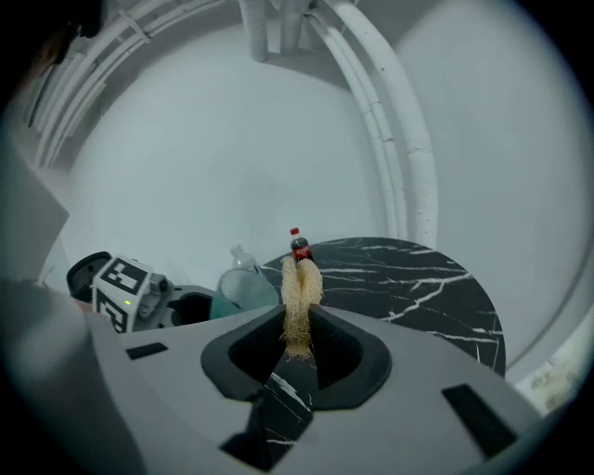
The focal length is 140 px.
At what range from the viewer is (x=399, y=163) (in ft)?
1.40

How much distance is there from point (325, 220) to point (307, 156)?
0.39m

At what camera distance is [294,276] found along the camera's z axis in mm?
121

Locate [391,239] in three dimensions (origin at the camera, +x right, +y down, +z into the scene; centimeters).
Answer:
(36.0, 1.2, 48.5)

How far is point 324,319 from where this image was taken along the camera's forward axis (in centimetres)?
8.4

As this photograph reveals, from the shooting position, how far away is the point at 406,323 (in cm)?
19.5

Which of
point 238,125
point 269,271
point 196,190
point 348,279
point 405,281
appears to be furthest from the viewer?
point 196,190

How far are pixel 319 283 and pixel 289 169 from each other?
765mm

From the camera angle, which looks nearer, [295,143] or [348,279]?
[348,279]

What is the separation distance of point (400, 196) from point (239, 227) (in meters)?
0.84

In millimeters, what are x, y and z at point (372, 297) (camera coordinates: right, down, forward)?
(172, 140, 288)

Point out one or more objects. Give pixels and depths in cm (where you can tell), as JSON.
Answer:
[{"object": "scrubber", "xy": [300, 298], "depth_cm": 10.8}, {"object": "cup", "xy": [242, 295]}]

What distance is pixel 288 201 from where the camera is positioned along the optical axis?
0.80 meters

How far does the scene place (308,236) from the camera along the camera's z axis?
2.825ft

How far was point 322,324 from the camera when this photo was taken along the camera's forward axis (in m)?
0.09

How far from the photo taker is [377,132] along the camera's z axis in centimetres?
44.4
